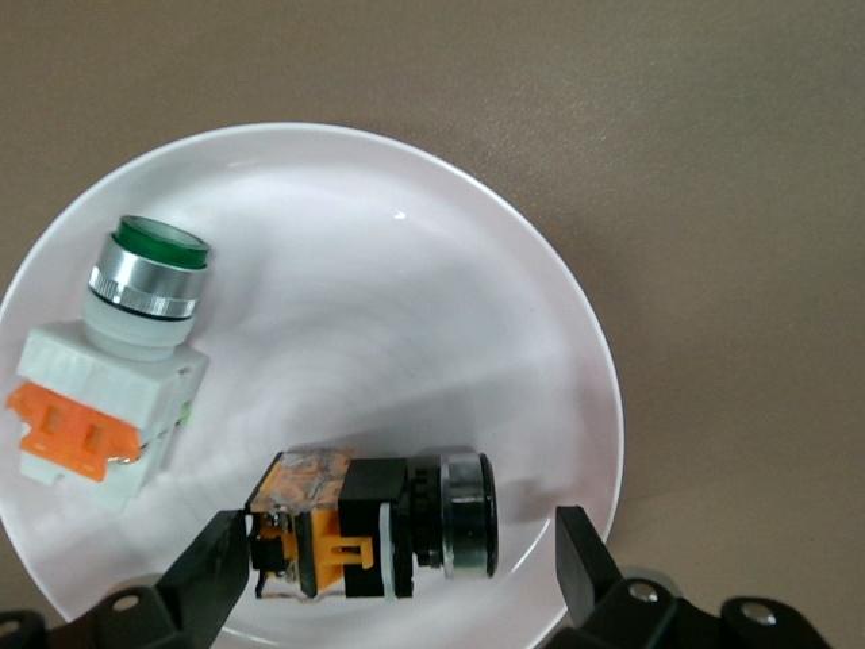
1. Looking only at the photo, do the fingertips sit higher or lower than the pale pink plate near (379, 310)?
lower
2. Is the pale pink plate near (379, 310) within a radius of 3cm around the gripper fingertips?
no
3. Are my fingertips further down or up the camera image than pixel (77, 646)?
up
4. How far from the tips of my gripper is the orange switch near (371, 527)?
~2.7cm
